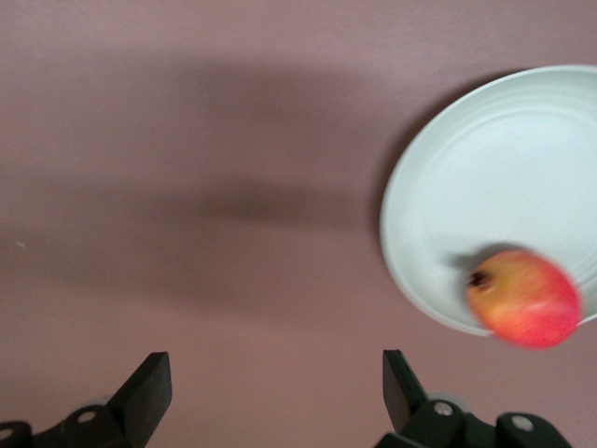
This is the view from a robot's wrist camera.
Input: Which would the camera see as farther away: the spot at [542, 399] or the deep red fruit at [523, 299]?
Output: the spot at [542, 399]
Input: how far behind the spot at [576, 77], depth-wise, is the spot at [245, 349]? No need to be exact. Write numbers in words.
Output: fifteen centimetres
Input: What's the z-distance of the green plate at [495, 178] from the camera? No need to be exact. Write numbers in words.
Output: twenty-nine centimetres
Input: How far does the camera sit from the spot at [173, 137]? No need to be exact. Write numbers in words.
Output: thirty-two centimetres
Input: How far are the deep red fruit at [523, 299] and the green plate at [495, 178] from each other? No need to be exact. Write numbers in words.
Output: ten centimetres
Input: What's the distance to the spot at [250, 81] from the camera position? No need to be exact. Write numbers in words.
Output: thirty centimetres
